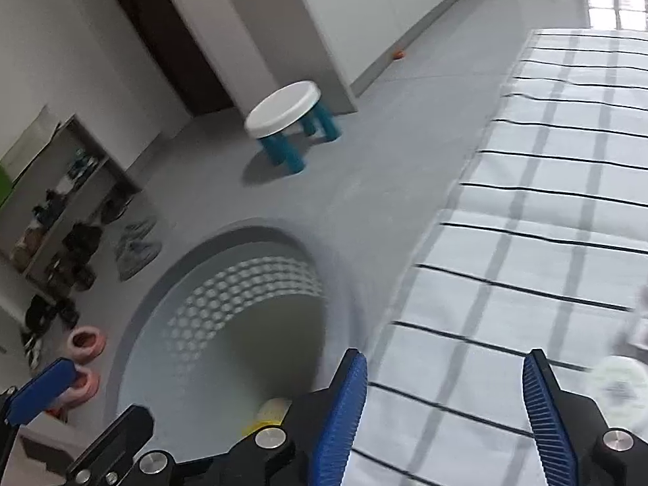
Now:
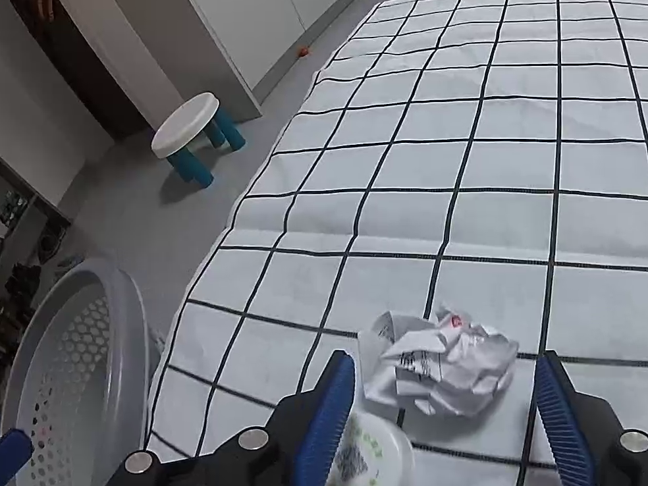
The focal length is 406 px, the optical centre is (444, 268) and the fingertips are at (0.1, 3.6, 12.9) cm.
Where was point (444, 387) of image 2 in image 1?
out of view
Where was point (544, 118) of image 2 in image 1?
out of view
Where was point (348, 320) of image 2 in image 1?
[590, 293]
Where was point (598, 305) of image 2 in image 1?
out of view
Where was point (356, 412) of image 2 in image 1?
[619, 357]
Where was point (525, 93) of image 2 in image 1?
out of view
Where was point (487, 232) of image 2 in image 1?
out of view
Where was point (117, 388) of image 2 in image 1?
[343, 339]
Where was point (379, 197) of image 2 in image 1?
[598, 203]
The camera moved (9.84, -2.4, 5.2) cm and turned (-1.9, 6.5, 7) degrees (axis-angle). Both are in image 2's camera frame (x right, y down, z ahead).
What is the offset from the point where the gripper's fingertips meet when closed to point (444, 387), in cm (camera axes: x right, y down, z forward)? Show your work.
Match in image 1: out of view, so can't triangulate
Depth by eye ≈ 12.2 cm
Right of the camera = (x - centre x) · depth / focal length = (444 - 444) · 12.2 / 406 = 0.0 cm
Down from the camera = (y - centre y) · depth / focal length = (387 - 268) · 12.2 / 406 = 3.6 cm
From the fingertips = (right, down, depth) - fingertips = (0.0, 3.6, 12.2) - (0.1, 3.6, 12.9) = (-0.1, 0.0, -0.7) cm
Between the fingers? yes
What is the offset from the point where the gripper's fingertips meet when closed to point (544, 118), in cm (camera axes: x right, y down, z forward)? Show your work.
Match in image 1: out of view, so can't triangulate
Depth by eye ≈ 20.6 cm
Right of the camera ≈ 5.5 cm
Down from the camera ≈ -8.2 cm
From the fingertips = (right, down, depth) - fingertips = (5.5, -8.2, 20.6) - (0.1, 3.6, 12.9) = (5.4, -11.8, 7.7) cm
Between the fingers? no
